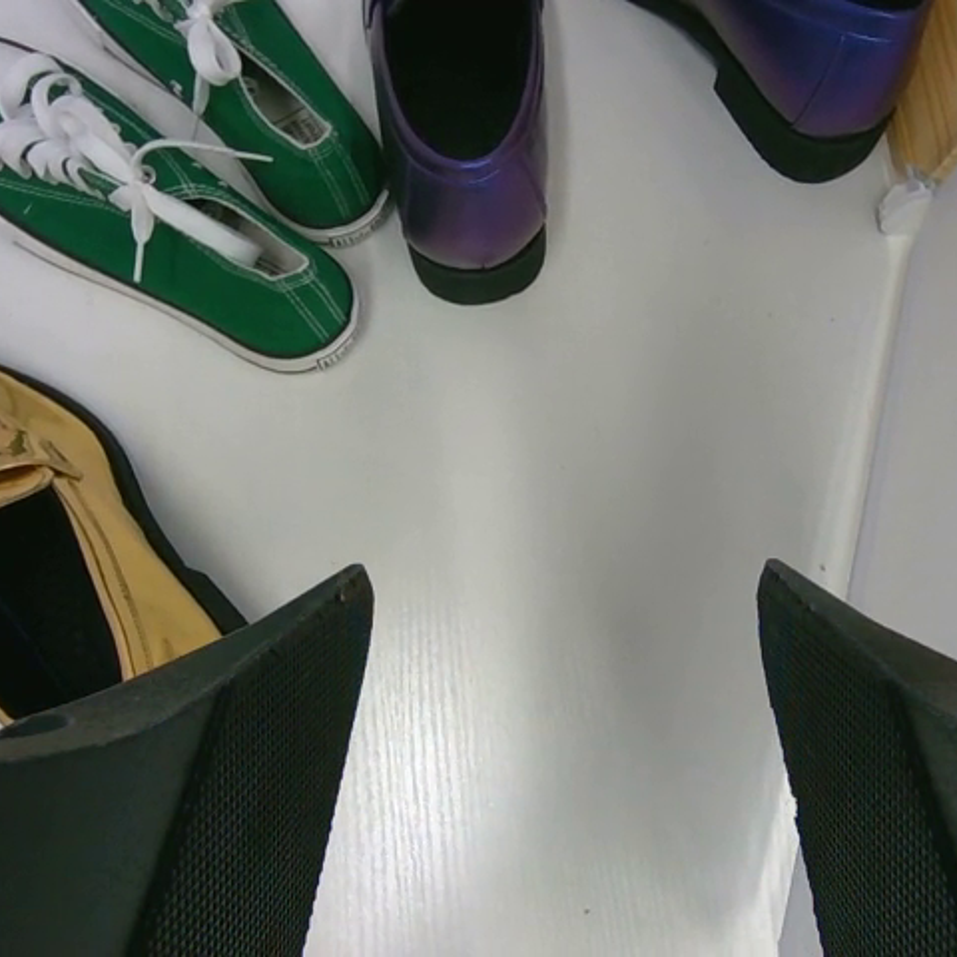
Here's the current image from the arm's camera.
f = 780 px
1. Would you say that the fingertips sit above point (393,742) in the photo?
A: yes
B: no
A: yes
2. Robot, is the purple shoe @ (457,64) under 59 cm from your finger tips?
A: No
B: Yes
B: Yes
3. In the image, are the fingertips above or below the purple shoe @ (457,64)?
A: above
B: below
B: below
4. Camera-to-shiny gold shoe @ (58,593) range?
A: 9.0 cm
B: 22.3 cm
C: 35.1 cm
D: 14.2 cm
C: 35.1 cm
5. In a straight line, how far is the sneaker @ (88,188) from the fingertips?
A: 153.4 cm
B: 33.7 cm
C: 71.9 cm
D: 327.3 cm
B: 33.7 cm
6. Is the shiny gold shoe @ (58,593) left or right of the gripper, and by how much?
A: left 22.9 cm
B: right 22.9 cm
A: left 22.9 cm
